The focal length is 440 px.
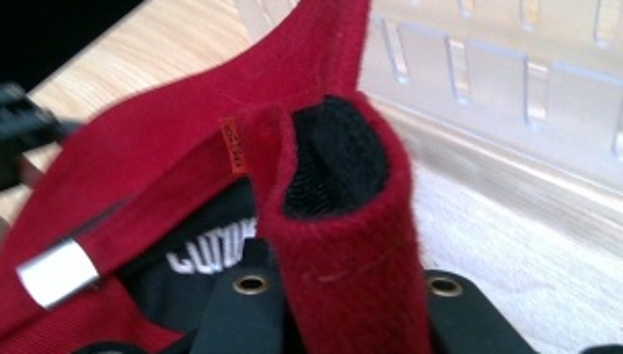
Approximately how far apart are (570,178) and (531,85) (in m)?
0.056

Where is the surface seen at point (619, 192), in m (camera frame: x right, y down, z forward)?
(0.145, 0.008, 0.219)

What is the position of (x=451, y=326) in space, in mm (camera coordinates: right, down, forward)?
(22, 23, 70)

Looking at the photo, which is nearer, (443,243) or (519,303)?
(519,303)

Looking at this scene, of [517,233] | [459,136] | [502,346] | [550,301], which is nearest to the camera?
[502,346]

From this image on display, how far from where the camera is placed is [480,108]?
0.789 ft

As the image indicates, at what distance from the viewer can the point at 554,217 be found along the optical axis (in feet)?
0.725

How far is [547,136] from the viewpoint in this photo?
0.733 ft

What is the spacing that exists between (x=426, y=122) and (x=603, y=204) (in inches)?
3.98

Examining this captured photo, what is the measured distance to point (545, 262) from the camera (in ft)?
0.686

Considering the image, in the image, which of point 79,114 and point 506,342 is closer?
point 506,342

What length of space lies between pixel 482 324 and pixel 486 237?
164mm

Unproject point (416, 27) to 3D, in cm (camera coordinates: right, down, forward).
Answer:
(5.2, -7.4, 22.9)

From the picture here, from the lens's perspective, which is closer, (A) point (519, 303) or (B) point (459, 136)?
(A) point (519, 303)

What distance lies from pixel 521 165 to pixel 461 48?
0.235ft

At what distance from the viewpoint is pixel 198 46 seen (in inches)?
15.88

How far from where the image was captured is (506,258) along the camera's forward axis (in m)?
0.214

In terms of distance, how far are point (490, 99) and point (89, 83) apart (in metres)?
0.366

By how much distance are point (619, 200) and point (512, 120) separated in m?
0.061

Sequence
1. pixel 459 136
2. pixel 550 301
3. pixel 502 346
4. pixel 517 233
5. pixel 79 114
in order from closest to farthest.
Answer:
1. pixel 502 346
2. pixel 550 301
3. pixel 517 233
4. pixel 459 136
5. pixel 79 114

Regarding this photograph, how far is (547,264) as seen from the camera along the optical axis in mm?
208

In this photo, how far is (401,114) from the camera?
28.6 cm

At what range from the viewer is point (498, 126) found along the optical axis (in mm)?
242
